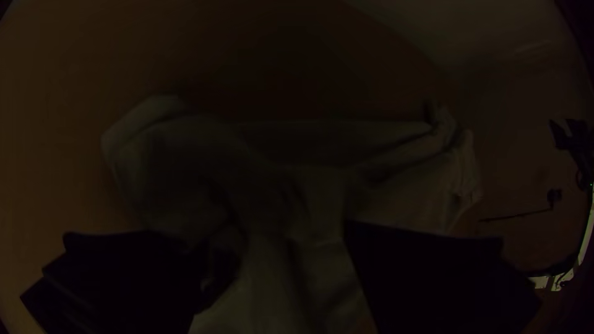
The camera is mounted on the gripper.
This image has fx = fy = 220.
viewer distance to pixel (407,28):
36 centimeters.
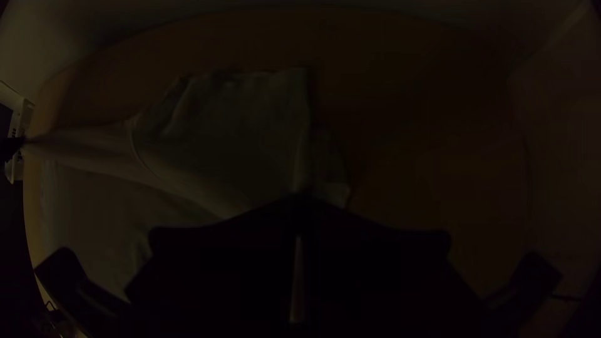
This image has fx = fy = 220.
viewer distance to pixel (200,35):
24 centimeters.
